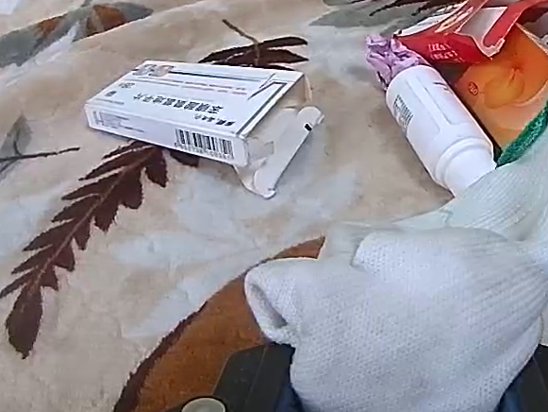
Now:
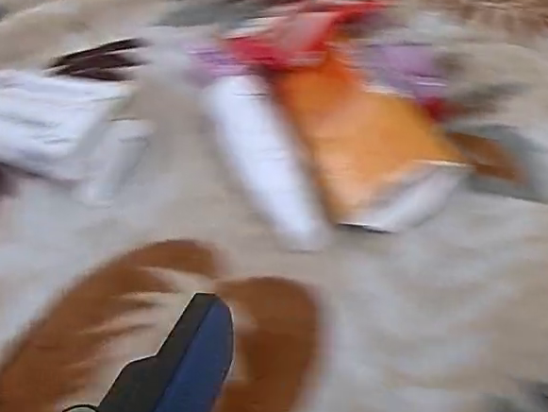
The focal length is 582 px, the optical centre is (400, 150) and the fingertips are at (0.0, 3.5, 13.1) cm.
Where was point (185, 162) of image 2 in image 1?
[364, 156]
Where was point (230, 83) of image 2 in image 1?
[410, 75]
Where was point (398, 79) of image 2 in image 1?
out of view
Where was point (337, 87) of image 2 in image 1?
[527, 78]
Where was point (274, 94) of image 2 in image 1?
[456, 88]
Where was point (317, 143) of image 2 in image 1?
[509, 135]
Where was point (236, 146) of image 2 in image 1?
[422, 139]
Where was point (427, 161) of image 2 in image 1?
out of view
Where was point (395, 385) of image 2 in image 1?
out of view
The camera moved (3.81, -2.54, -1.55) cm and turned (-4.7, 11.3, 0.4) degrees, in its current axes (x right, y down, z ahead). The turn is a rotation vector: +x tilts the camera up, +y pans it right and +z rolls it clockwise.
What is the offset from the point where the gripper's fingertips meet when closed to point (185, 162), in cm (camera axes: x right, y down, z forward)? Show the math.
Same point in image 1: (364, 156)
Lens distortion: too large to triangulate
Depth by eye ≈ 27.5 cm
Right of the camera ≈ -10.7 cm
Down from the camera ≈ 0.6 cm
From the fingertips = (right, down, depth) - fingertips = (-10.7, 0.6, 27.5) - (0.0, 3.5, 13.1) = (-10.7, -2.9, 14.4) cm
Between the fingers? no
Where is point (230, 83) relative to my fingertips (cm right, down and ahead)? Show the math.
Same point in image 1: (410, 75)
Lens distortion: too large to triangulate
Depth by eye ≈ 28.6 cm
Right of the camera ≈ -8.6 cm
Down from the camera ≈ -3.4 cm
From the fingertips = (right, down, depth) - fingertips = (-8.6, -3.4, 28.6) - (0.0, 3.5, 13.1) = (-8.6, -6.9, 15.5) cm
Between the fingers? no
